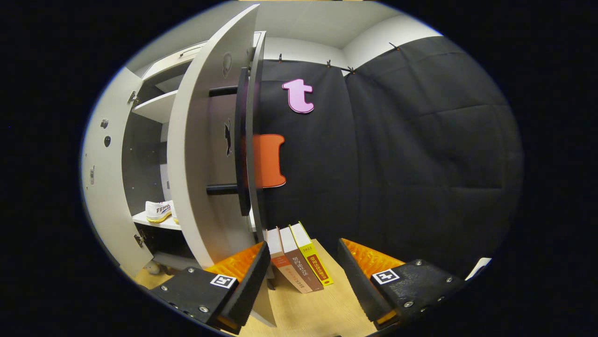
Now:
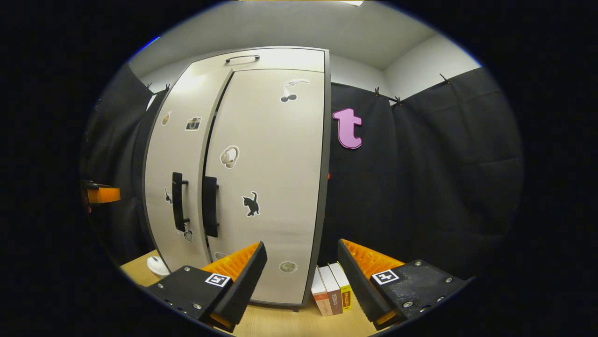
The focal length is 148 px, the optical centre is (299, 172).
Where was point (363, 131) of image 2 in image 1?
[314, 97]
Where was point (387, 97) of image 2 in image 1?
[340, 68]
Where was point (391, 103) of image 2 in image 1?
[344, 72]
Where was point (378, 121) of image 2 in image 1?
[330, 88]
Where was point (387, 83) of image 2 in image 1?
[345, 58]
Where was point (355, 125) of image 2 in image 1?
[305, 92]
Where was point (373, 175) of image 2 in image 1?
[329, 137]
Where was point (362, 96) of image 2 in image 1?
[313, 68]
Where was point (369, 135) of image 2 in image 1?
[321, 100]
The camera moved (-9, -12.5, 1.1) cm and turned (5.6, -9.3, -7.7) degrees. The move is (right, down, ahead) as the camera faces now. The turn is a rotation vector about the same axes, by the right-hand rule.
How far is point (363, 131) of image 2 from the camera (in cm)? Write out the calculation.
Match in image 1: (314, 97)
Lens distortion: too large to triangulate
Depth by eye ≈ 73.0 cm
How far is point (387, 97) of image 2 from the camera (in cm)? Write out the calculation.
Match in image 1: (340, 68)
Lens distortion: too large to triangulate
Depth by eye ≈ 78.2 cm
